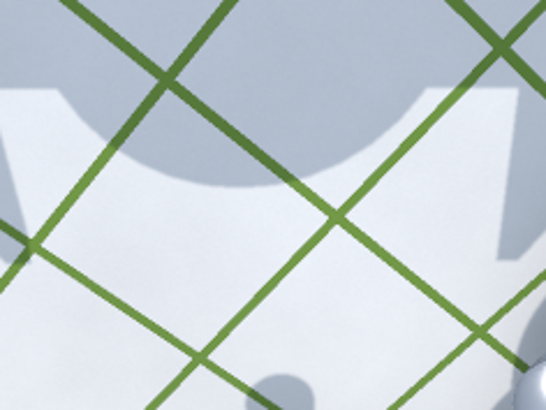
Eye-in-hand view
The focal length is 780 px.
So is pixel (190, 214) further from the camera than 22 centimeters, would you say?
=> No.
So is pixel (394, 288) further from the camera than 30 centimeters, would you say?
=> No.
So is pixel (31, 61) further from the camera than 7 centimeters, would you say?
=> Yes.
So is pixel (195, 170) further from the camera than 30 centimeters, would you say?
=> No.
